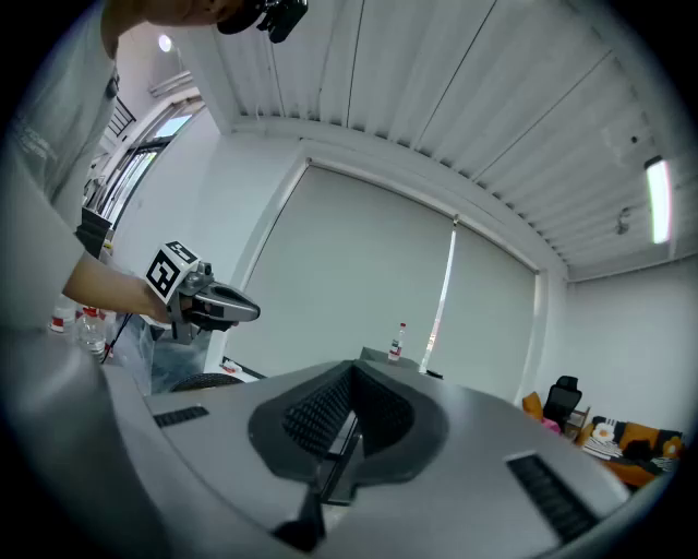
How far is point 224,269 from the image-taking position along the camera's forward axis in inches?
42.90

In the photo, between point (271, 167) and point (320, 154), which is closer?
point (271, 167)

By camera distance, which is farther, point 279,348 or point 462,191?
point 462,191

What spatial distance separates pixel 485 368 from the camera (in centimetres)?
144.8

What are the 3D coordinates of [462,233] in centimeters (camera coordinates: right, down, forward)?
(126.7, -54.4, 165.2)

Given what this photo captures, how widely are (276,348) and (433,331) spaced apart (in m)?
1.428

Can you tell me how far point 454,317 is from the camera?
4.874 feet

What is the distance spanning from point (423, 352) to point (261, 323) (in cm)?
148.0

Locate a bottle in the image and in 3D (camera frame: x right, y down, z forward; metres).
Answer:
(400, 341), at (0.289, 0.369, 0.941)

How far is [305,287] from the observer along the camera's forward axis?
1363mm

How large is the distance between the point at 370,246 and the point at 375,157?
90.9 cm

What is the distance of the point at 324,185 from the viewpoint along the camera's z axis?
1.533 m

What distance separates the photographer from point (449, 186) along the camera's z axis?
1436 millimetres

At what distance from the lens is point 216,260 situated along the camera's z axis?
1.091 m

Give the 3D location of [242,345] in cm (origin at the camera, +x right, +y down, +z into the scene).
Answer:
(-96.0, 56.9, 122.1)

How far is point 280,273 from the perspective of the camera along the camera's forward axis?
1.354m

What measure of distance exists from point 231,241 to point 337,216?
94.9 centimetres
